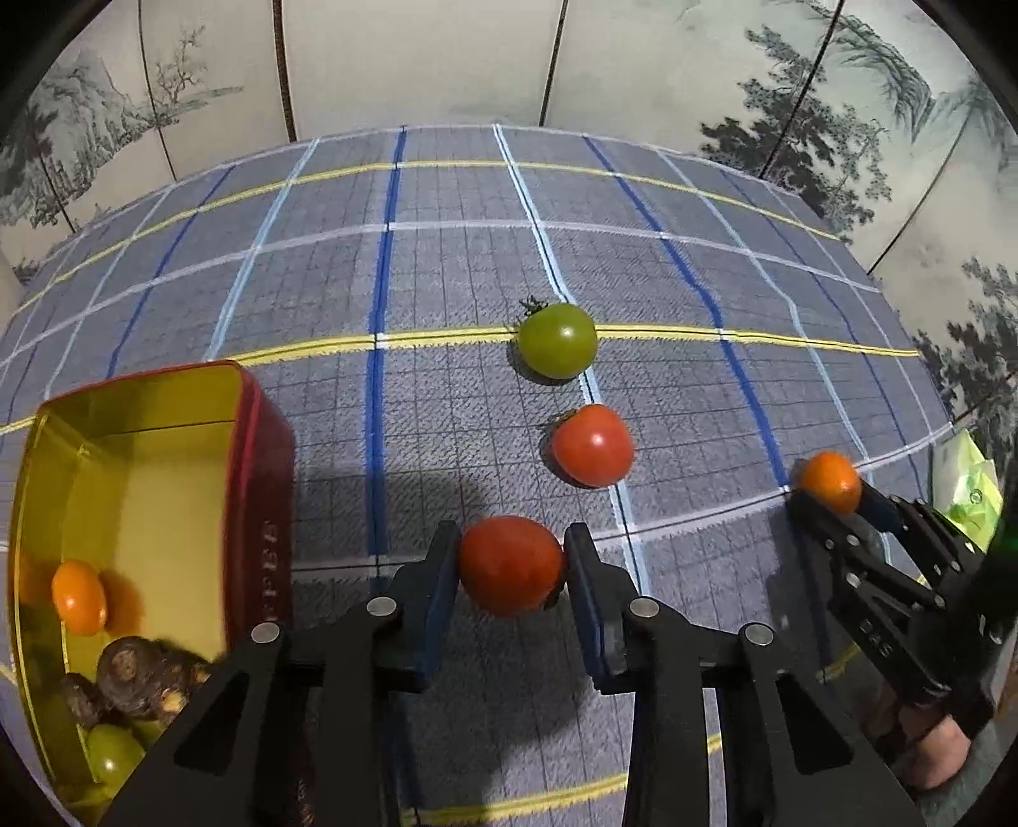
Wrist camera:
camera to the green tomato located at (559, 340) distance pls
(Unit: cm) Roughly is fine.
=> 16 cm.
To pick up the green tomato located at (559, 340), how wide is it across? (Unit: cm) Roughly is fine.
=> 4 cm.
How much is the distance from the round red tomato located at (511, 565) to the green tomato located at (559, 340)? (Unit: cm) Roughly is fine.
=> 10 cm.
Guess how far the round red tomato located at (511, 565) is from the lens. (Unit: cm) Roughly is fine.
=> 10 cm.
